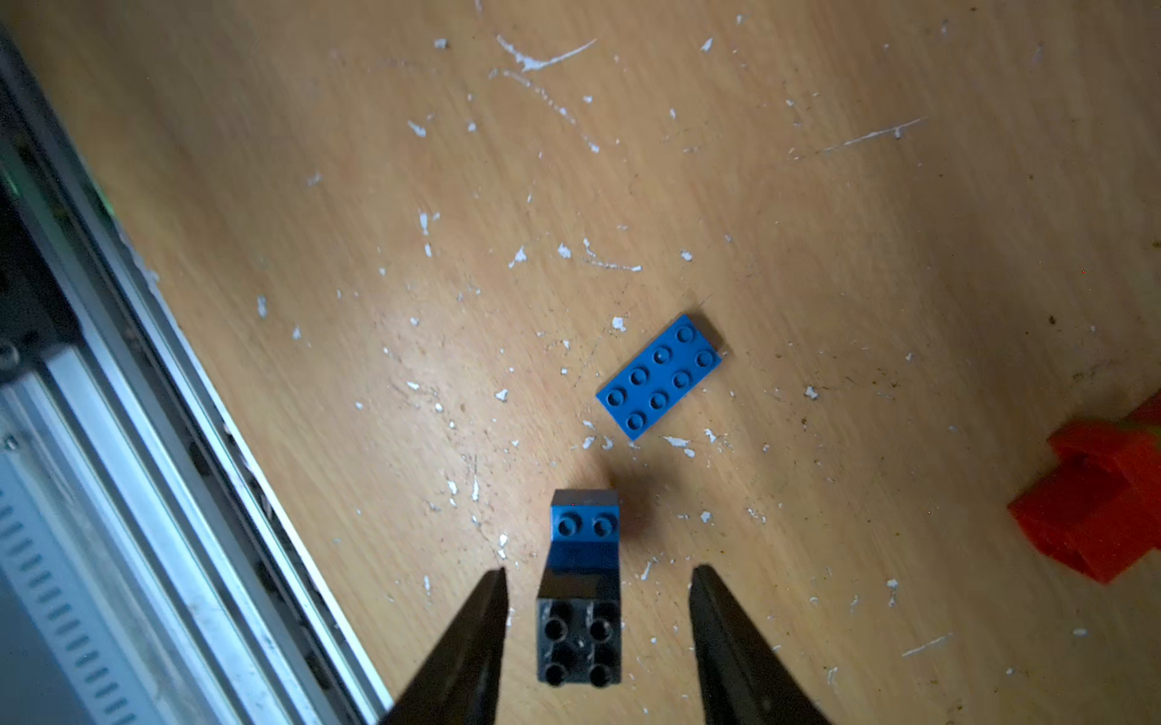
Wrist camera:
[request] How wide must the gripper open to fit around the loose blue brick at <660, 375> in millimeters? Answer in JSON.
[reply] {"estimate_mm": 32}
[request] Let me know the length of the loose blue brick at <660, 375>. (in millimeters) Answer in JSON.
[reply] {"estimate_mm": 63}
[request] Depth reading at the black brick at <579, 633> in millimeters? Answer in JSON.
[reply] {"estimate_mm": 144}
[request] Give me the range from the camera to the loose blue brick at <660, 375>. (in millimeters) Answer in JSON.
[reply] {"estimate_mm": 216}
